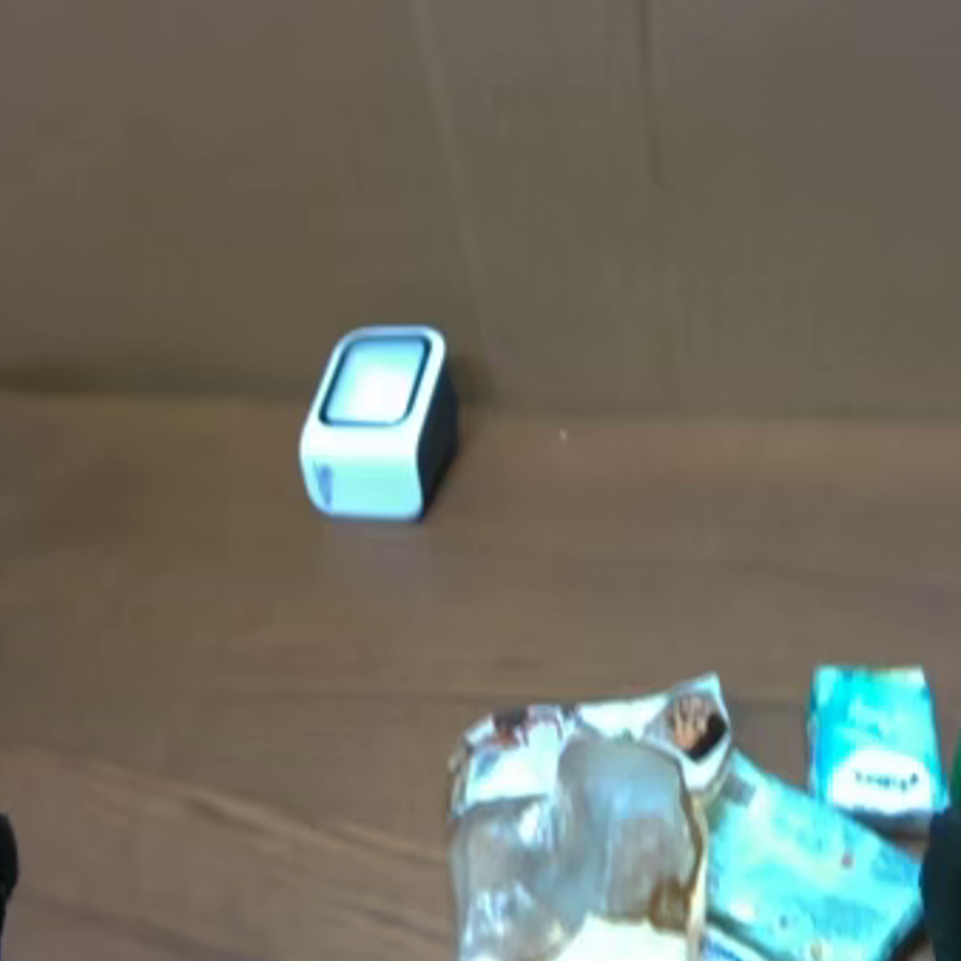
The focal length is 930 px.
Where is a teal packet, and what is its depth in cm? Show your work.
Pixel: (874, 769)
Endpoints: (811, 749), (936, 749)
Size in pixels = 936 - 811 = 125 px
Real size: about 5.2 cm
Depth = focal length * real size / size in pixels = 930 * 5.2 / 125 = 38.7 cm
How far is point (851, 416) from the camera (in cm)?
64.6
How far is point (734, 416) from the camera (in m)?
0.672
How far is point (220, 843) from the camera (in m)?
0.467
